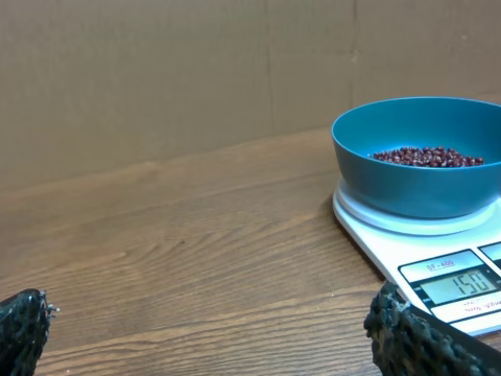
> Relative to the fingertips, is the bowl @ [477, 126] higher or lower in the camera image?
Higher.
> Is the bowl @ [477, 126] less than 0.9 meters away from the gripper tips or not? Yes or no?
Yes.
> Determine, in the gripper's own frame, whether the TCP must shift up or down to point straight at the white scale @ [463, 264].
Down.
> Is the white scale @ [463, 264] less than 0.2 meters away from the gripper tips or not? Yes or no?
No.
